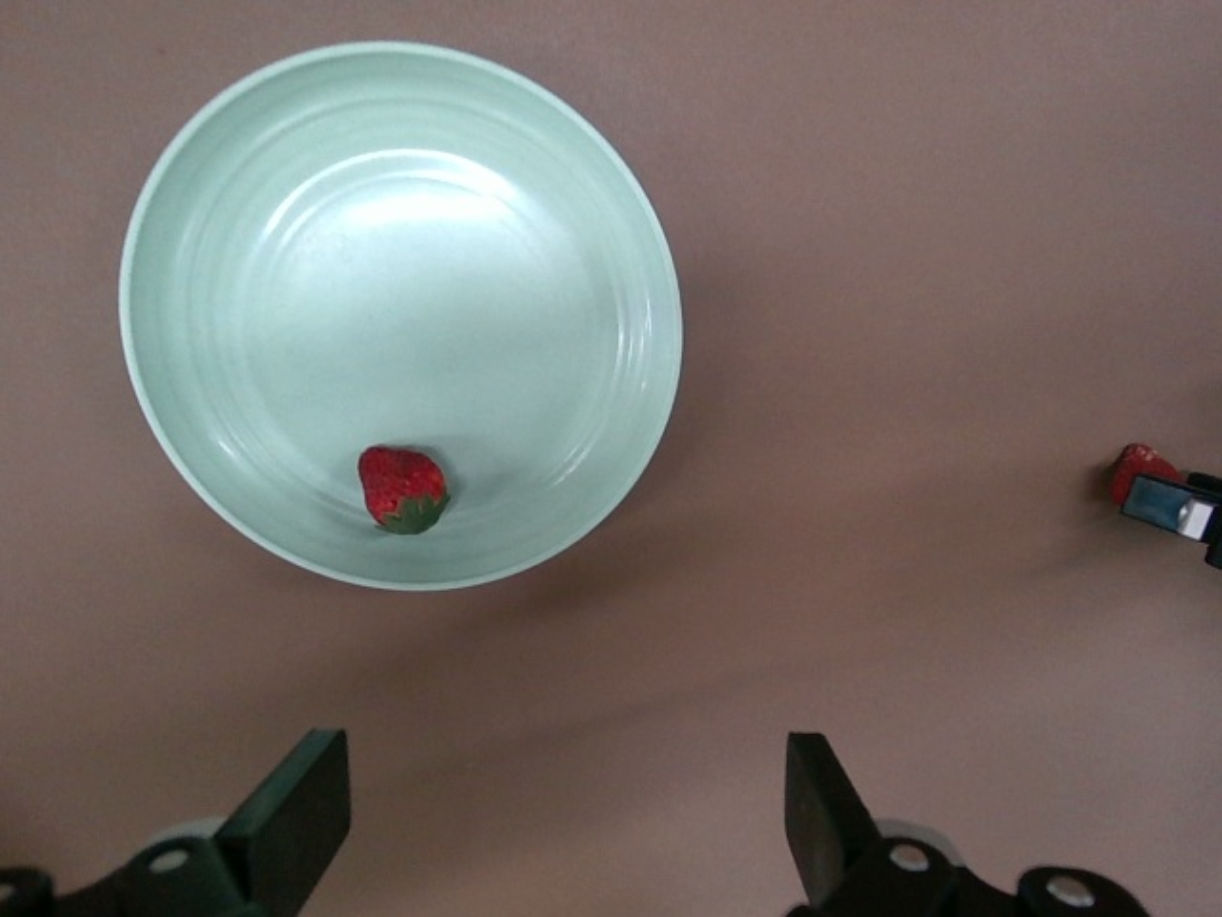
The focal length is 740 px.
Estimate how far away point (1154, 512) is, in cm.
34.7
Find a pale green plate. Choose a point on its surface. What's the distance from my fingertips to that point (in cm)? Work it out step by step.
Where the fingertips would meet: pixel (570, 746), depth ≈ 16.4 cm
Pale green plate: pixel (384, 230), depth ≈ 27.5 cm
Forward = object depth - fingertip depth = 27.5 - 16.4 = 11.1 cm
Right of the fingertips ≈ -7.6 cm
Down from the fingertips ≈ -15.1 cm
Distance = √(forward² + right² + down²) = √(11.1² + (-7.6)² + (-15.1)²) = 20.2 cm
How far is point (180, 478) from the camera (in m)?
0.291
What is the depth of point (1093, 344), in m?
0.351
